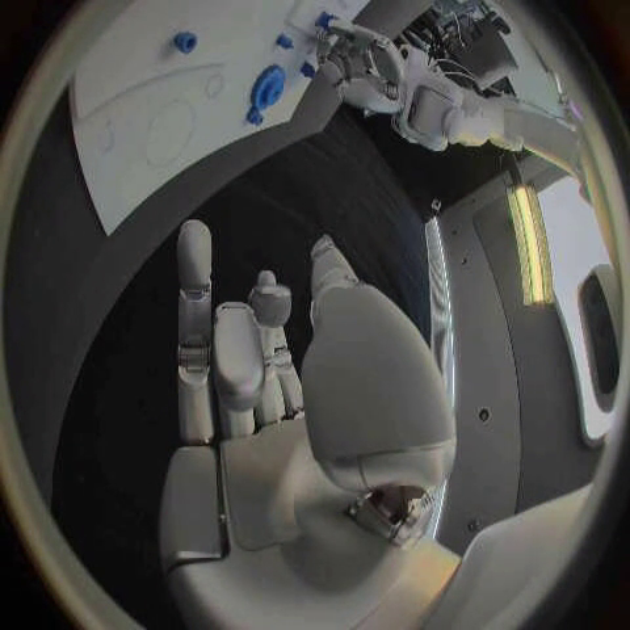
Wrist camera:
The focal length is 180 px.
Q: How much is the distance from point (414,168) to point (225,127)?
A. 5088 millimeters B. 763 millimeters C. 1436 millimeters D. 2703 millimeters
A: D.
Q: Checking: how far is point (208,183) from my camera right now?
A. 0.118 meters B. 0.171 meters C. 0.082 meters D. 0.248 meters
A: D.
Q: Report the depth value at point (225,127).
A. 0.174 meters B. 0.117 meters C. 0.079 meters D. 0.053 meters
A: A.
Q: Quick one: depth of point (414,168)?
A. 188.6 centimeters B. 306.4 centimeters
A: A.
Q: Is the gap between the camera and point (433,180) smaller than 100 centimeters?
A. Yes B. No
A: B.
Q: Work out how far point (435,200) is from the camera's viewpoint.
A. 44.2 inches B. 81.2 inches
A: B.
